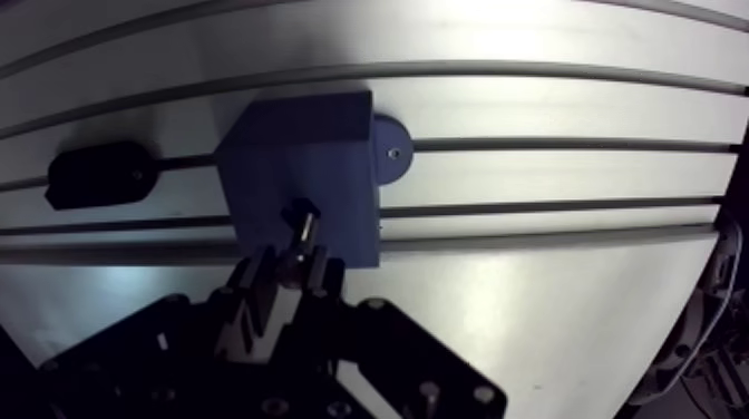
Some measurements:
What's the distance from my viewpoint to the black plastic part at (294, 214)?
20.4 centimeters
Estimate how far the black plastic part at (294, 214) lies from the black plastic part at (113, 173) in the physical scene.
15.8 centimeters
